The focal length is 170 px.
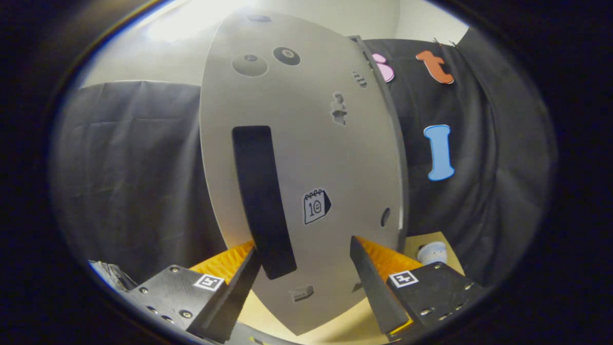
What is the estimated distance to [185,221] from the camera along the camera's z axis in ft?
2.226

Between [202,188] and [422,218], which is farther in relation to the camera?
[202,188]

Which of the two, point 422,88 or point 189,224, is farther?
point 189,224

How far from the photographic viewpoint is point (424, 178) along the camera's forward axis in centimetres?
61.6

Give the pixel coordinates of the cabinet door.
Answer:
[304,153]

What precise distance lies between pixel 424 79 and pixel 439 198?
2.104 feet

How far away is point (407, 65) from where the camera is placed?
20.75 inches

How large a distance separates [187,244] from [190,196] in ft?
1.059

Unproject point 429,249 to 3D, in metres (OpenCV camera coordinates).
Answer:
(0.470, 0.335, 0.444)

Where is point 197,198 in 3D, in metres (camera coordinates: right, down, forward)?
(-0.571, 0.152, 0.738)

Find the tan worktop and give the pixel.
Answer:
(437, 241)

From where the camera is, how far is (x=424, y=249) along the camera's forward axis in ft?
1.526

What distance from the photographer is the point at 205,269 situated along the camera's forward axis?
3.15 inches

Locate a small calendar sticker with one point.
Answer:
[317,206]

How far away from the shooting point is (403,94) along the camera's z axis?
22.78 inches

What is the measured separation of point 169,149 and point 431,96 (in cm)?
131.2

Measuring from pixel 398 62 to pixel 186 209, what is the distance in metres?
1.343

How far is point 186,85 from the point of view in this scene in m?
0.721

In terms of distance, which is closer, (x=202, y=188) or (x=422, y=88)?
(x=422, y=88)

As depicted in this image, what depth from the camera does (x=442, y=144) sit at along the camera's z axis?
550 millimetres
